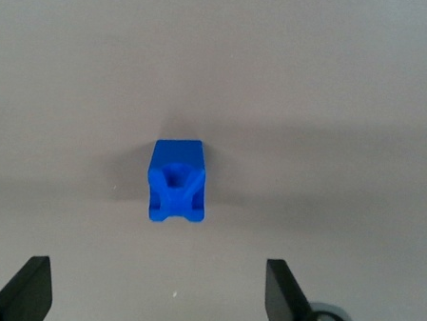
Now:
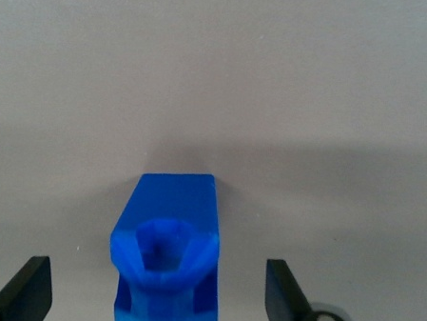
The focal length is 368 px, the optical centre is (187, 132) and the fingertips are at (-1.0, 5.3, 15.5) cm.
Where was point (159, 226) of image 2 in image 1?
[172, 167]
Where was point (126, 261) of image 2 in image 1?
[157, 183]
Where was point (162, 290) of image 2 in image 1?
[176, 197]
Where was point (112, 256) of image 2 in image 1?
[149, 180]
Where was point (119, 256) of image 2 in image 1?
[153, 180]
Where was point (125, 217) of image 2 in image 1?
[153, 162]
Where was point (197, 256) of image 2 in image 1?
[194, 180]
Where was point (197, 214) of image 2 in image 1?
[194, 161]
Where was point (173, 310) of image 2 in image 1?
[182, 207]
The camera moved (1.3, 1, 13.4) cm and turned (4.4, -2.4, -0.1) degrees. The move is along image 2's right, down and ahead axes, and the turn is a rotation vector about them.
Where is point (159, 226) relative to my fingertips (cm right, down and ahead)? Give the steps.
Match in image 1: (172, 167)
Lens distortion: small
Without the rotation = (172, 167) rotated by (-4.4, 2.4, 0.1) degrees = (187, 196)
Parallax in y = 196 - 226 = -30 px
Pixels from centre = 196 - 132 = 64 px
Depth = (focal length * move down - pixels from centre * move ahead) / parallax = (368 * 1 - 64 * 13.4) / (-30) = (368 - 857.6) / (-30) = -489.6 / (-30) = 16.3 cm
Right of the camera = (x - centre x) * depth / focal length = (159 - 187) * 16.3 / 368 = -1.2 cm
Down from the camera = (y - centre y) * depth / focal length = (226 - 132) * 16.3 / 368 = 4.2 cm
Offset = (right, down, depth) - fingertips = (-1.2, 4.2, 16.3) - (-1.0, 5.3, 15.5) = (-0.2, -1.1, 0.8) cm
Between the fingers? maybe
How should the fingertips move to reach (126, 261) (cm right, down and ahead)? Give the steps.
Match in image 1: (157, 183)
Lens distortion: small
Without the rotation = (157, 183) rotated by (-4.4, 2.4, 0.1) degrees = (172, 212)
Parallax in y = 212 - 261 = -49 px
Pixels from centre = 212 - 132 = 80 px
Depth = (focal length * move down - pixels from centre * move ahead) / parallax = (368 * 1 - 80 * 13.4) / (-49) = (368 - 1072) / (-49) = -704 / (-49) = 14.4 cm
Right of the camera = (x - centre x) * depth / focal length = (126 - 187) * 14.4 / 368 = -2.4 cm
Down from the camera = (y - centre y) * depth / focal length = (261 - 132) * 14.4 / 368 = 5.0 cm
Offset = (right, down, depth) - fingertips = (-2.4, 5.0, 14.4) - (-1.0, 5.3, 15.5) = (-1.4, -0.3, -1.1) cm
Between the fingers? yes
